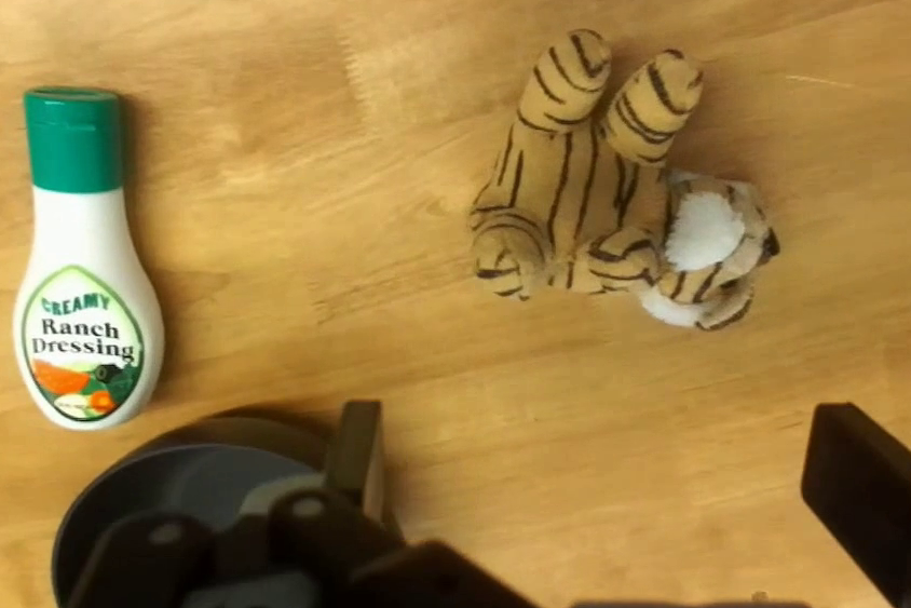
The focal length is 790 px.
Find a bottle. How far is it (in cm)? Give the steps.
Pixel: (81, 260)
Edges: (89, 91), (89, 431)
Size in the image = 431 - 91 = 340 px
Physical size: about 15.0 cm
Depth = focal length * physical size / size in the image = 790 * 15.0 / 340 = 34.9 cm
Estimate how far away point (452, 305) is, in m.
0.38
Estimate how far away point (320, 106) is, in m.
0.35
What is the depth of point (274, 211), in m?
0.36
